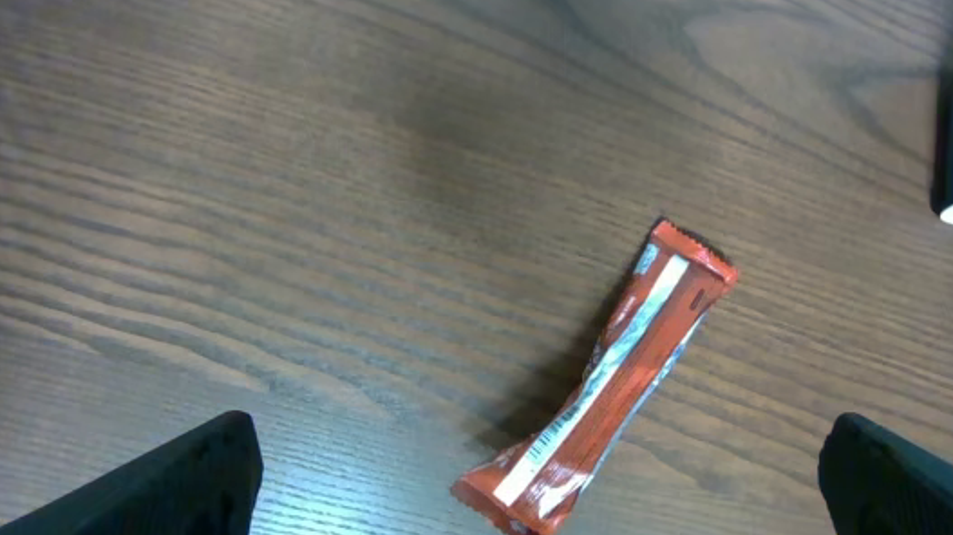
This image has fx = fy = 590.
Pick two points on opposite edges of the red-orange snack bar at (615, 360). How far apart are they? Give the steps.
Actual size ≈ 17.4 cm
Endpoints: (495, 525), (701, 243)
Size in pixels = √((701 − 495)² + (525 − 243)²) = 349 px
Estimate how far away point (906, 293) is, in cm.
34.6
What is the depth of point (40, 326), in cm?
26.0
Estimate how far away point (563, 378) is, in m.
0.301
